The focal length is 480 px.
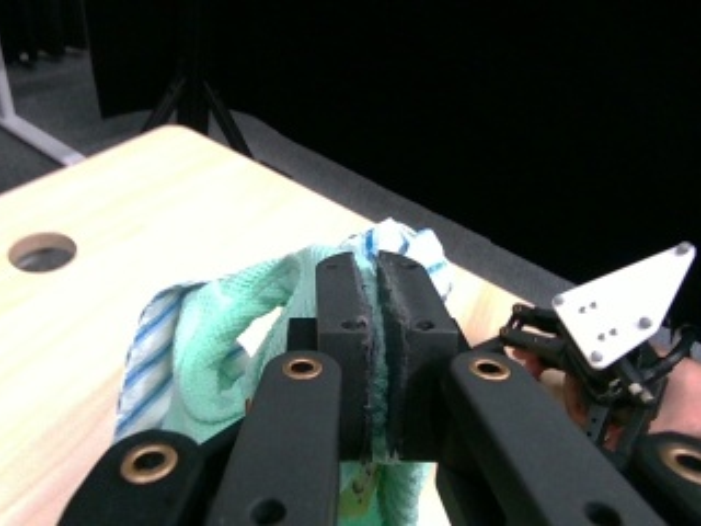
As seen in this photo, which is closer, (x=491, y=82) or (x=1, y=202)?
(x=1, y=202)

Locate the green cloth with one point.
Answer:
[209,351]

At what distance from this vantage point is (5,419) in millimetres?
276

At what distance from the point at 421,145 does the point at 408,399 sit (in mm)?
1280

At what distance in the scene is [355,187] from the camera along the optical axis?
5.553ft

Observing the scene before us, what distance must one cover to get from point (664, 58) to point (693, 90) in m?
0.09

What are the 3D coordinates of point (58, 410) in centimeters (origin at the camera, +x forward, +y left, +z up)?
(28.8, 18.5, -9.3)

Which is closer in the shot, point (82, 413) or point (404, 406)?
point (404, 406)

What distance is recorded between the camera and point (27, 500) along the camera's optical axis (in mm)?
249

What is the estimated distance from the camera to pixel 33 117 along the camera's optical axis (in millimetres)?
1650

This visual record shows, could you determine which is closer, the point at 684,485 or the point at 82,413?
the point at 684,485

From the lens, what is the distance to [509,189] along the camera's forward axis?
1.25 metres

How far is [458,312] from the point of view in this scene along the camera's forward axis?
17.97 inches

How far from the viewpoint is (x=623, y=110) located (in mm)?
1047

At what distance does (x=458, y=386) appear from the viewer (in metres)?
0.07

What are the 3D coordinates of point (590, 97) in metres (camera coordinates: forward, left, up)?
(1.060, -0.521, 0.360)

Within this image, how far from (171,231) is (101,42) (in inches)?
48.31

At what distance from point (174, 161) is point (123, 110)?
1.19 metres
